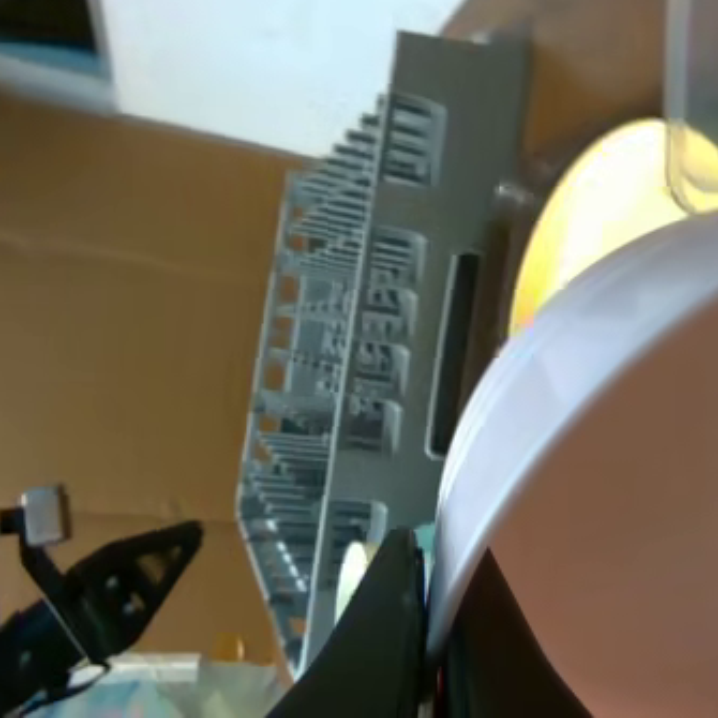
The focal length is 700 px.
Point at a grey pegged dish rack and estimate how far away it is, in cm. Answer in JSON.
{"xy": [384, 211], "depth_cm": 48.2}
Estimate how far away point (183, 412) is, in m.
1.057
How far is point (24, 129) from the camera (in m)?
1.040
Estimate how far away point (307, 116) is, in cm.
100.1
